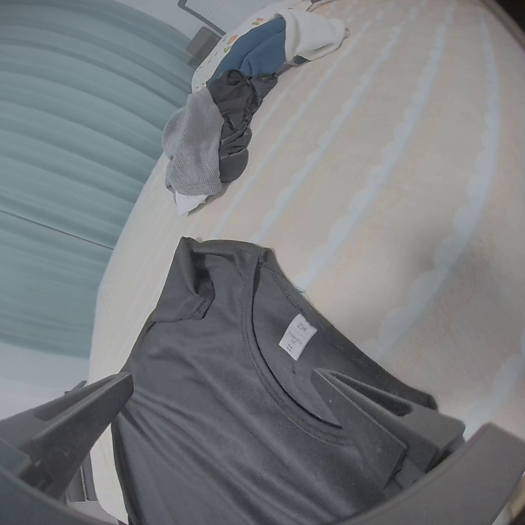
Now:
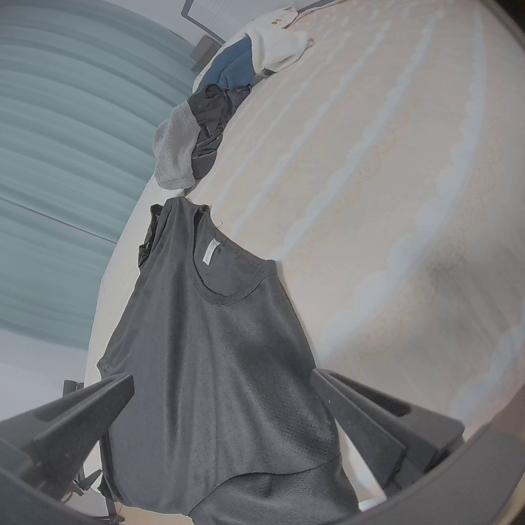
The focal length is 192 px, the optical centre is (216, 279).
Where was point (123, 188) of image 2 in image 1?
[120, 191]
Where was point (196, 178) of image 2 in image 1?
[224, 182]
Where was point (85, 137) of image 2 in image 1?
[77, 137]
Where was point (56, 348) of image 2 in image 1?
[57, 359]
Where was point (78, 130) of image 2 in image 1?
[70, 130]
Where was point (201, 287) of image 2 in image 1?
[264, 345]
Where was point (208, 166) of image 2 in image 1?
[239, 167]
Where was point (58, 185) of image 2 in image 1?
[50, 190]
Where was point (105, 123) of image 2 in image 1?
[99, 121]
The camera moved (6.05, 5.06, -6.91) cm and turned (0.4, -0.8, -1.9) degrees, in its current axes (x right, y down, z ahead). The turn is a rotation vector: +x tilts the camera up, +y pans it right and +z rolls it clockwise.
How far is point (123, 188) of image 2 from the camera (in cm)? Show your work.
Same point in image 1: (120, 191)
Lens distortion: too large to triangulate
Estimated depth ≈ 133.8 cm
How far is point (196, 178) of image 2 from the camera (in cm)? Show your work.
Same point in image 1: (224, 182)
Lens distortion: too large to triangulate
Estimated depth ≈ 35.7 cm
